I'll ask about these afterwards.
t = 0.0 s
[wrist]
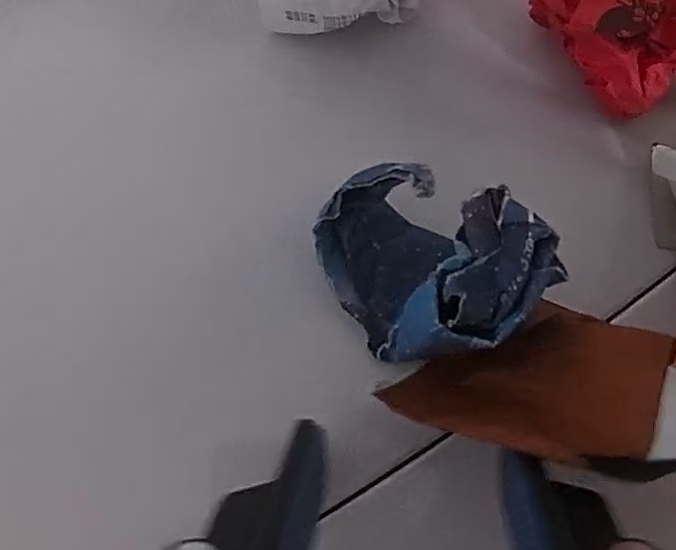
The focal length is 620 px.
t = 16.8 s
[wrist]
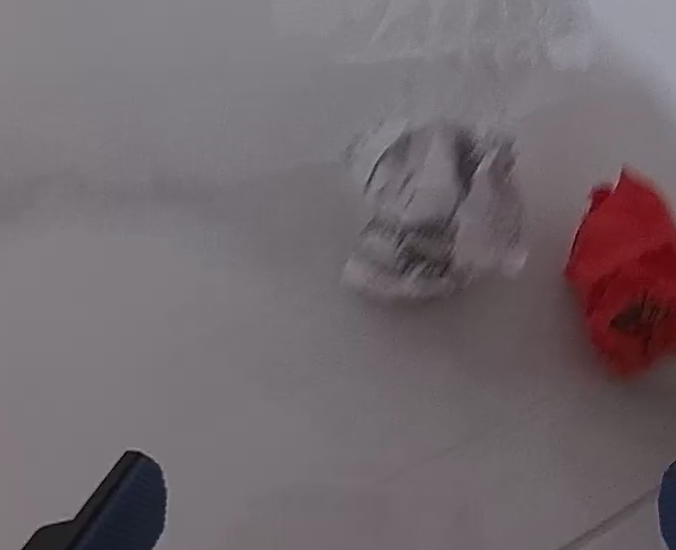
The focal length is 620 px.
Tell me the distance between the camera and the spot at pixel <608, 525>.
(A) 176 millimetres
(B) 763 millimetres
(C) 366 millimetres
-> A
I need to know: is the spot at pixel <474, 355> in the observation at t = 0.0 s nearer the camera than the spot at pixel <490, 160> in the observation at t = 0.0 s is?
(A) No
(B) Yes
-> B
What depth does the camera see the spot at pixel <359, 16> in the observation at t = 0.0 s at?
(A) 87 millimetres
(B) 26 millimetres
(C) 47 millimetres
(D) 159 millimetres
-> D
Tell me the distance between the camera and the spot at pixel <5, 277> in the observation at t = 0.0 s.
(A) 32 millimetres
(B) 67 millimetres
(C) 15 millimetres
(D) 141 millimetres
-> D
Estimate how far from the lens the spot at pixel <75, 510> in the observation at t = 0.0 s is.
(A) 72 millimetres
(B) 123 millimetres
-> B
